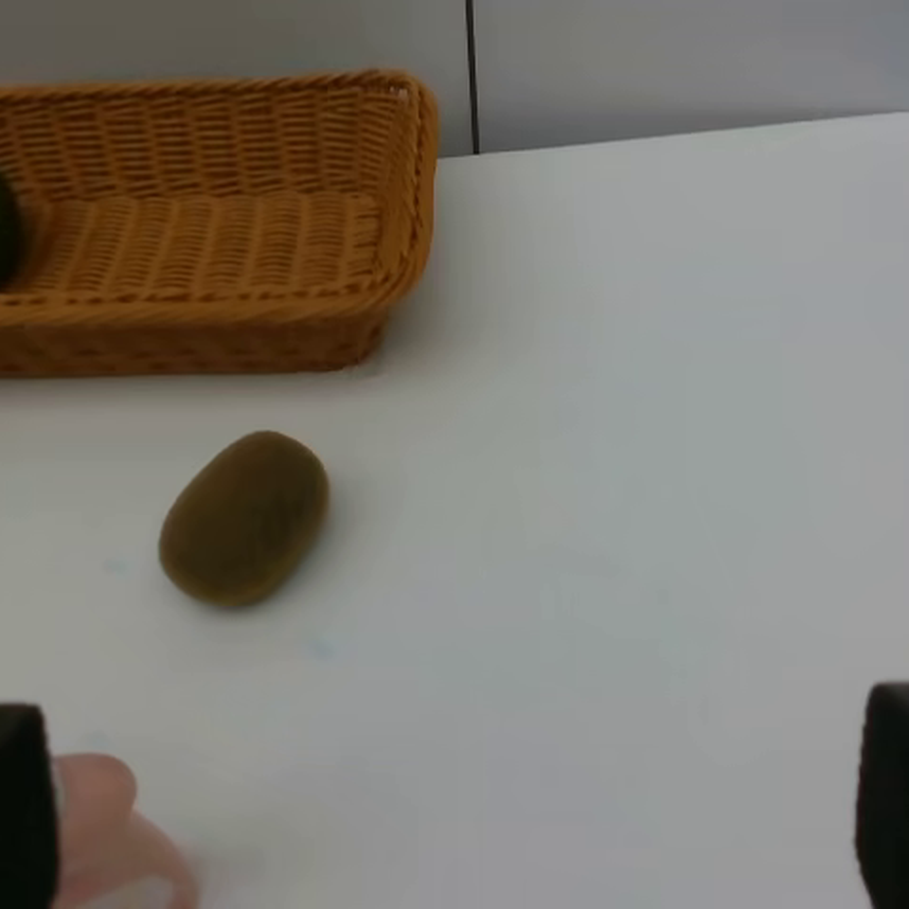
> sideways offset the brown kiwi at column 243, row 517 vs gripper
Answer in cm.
left 6.4 cm
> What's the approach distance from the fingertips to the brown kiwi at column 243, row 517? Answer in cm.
31.3 cm
